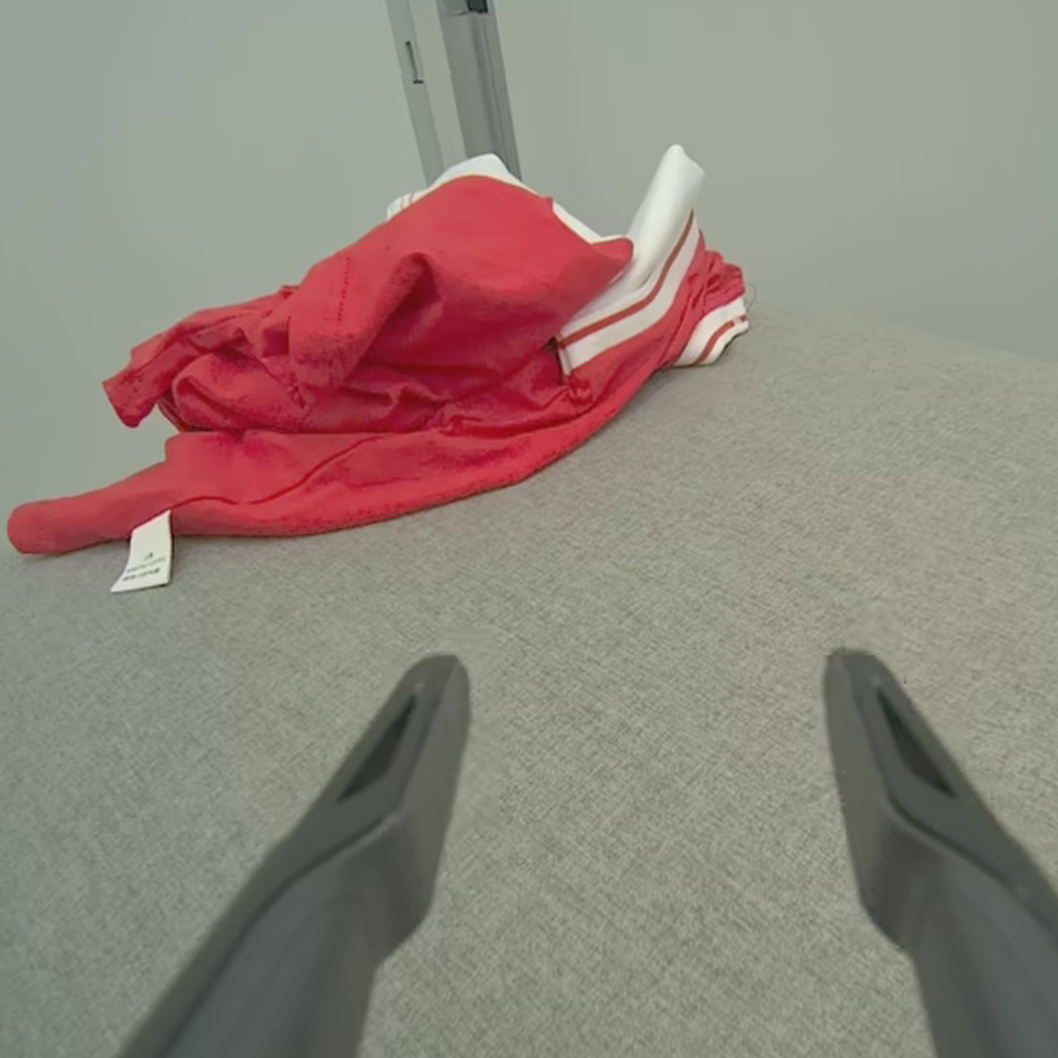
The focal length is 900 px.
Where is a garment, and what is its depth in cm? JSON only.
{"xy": [367, 396], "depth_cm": 35.3}
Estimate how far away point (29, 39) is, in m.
0.61
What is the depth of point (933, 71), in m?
0.64
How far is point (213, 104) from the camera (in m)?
0.71
